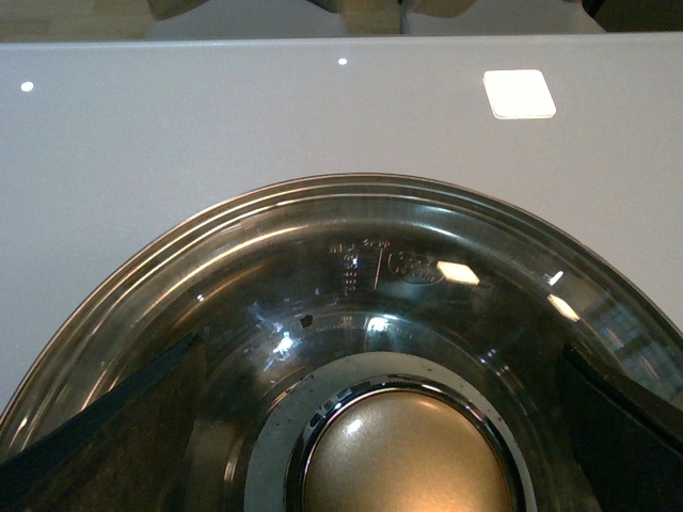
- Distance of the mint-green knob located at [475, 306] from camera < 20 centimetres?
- I'd need a view that shows the mint-green knob, and this one doesn't.
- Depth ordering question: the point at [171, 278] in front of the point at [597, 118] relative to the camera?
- yes
